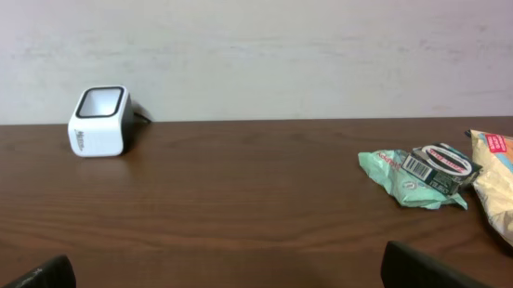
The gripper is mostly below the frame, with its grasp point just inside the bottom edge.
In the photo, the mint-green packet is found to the right of the gripper.
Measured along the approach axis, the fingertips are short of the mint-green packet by 29.6 cm.
